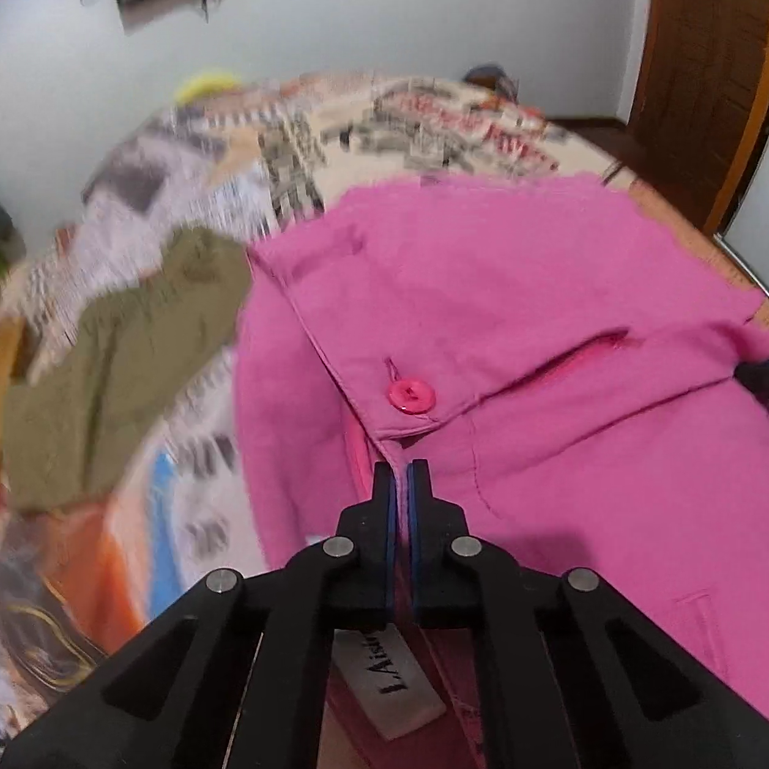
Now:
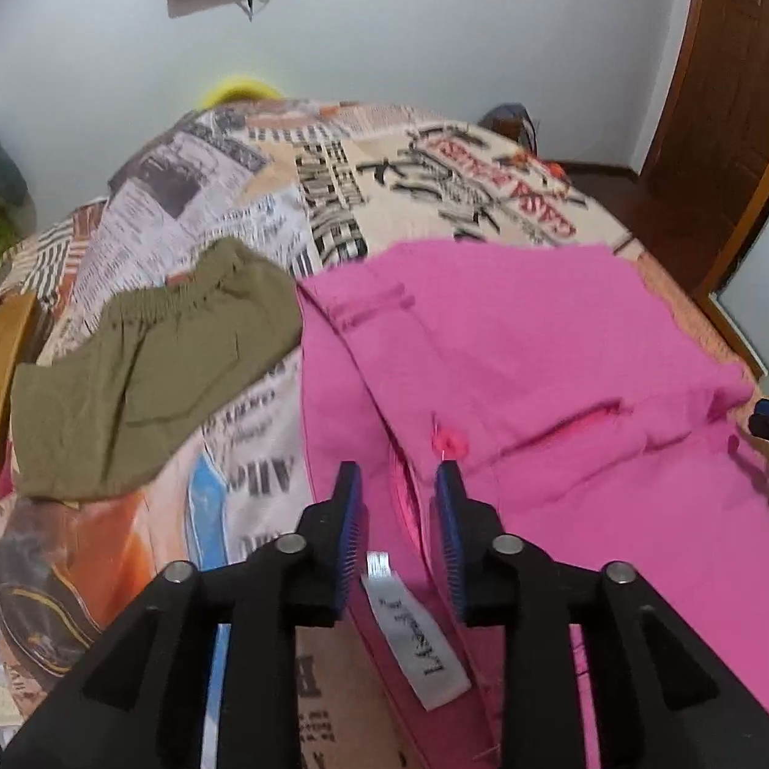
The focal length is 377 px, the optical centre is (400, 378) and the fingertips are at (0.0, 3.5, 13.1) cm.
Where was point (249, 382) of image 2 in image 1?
[206, 361]
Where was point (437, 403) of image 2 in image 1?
[395, 348]
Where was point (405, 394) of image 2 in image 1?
[356, 343]
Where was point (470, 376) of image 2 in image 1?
[435, 315]
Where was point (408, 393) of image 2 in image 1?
[360, 341]
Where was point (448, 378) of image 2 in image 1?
[408, 320]
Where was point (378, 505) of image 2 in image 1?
[329, 472]
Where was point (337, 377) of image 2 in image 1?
[279, 335]
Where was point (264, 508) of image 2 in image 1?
[210, 490]
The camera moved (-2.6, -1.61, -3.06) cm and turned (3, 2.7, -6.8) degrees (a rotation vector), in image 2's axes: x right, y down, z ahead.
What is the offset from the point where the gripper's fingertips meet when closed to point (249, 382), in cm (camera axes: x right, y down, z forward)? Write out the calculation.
In image 1: (206, 361)
Lens distortion: too large to triangulate
Depth by eye ≈ 25.3 cm
Right of the camera ≈ -10.8 cm
Down from the camera ≈ 0.2 cm
From the fingertips = (right, down, depth) - fingertips = (-10.8, 0.2, 25.3) - (0.0, 3.5, 13.1) = (-10.8, -3.3, 12.2) cm
If I closed now, would that point be between the fingertips? no
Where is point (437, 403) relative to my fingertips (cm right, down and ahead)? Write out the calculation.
In image 1: (395, 348)
Lens distortion: small
Corrected for the turn = (395, 348) rotated by (-3, -2.7, 6.8) degrees = (380, 366)
Disparity in x = 380 - 437 = -57 px
Pixels from centre = 380 - 400 = -20 px
Depth = (focal length × move right - pixels from centre × move ahead) / disparity = (377 × (-2.6) - (-20) × (-3.06)) / (-57) = (-980.2 - 61.2) / (-57) = -1041.4 / (-57) = 18.3 cm
Right of the camera = (x - centre x) × depth / focal length = (437 - 400) × 18.3 / 377 = 1.8 cm
Down from the camera = (y - centre y) × depth / focal length = (403 - 378) × 18.3 / 377 = 1.2 cm
From the fingertips = (right, down, depth) - fingertips = (1.8, 1.2, 18.3) - (0.0, 3.5, 13.1) = (1.8, -2.3, 5.2) cm
If I closed now, would that point be between the fingertips? no
